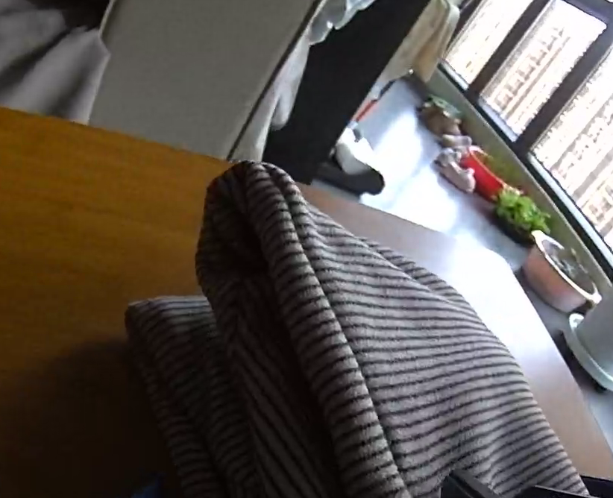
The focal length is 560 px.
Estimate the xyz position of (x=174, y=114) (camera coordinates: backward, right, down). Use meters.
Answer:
(-0.715, -0.172, -0.182)

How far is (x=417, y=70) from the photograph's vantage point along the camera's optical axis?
5.362 feet

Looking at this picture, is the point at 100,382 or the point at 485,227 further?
the point at 485,227

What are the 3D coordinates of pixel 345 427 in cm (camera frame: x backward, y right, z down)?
(-13.8, 1.0, 4.6)

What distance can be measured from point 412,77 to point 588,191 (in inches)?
67.32

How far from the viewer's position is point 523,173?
2.737m

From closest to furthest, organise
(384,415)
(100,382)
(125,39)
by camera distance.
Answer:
(384,415) < (100,382) < (125,39)

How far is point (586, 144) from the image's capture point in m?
2.596

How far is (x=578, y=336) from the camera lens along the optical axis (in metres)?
1.770

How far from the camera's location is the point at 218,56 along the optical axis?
678mm

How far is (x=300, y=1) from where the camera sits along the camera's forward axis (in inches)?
25.62

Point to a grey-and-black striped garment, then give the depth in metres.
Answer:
(338, 377), 0.143 metres

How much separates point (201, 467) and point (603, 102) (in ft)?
9.692

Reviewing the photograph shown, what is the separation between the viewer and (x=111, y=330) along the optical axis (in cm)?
21.4

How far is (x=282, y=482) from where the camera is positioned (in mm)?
140

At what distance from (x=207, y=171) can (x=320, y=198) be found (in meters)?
0.085

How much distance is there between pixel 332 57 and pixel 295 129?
0.205 meters

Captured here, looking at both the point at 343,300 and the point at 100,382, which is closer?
the point at 343,300
